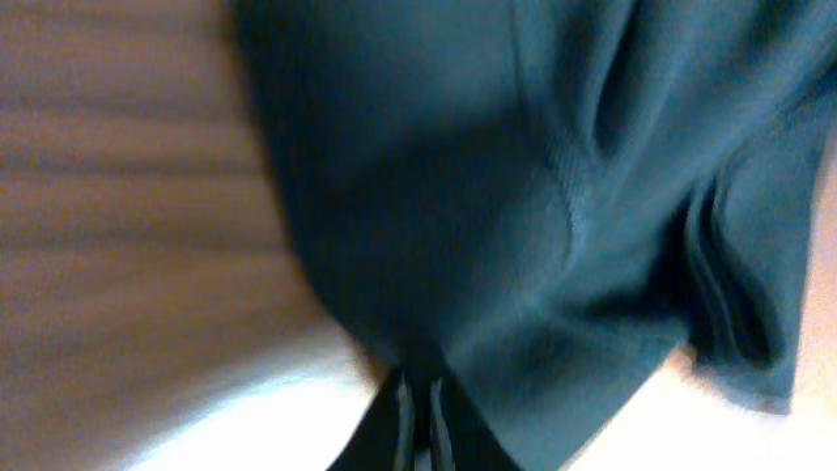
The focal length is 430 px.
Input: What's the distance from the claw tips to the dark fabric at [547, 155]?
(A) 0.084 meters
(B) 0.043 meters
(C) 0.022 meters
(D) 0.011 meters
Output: A
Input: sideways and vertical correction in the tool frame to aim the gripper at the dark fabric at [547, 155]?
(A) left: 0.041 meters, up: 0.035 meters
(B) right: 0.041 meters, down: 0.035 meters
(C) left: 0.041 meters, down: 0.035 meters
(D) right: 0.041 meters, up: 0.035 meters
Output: D
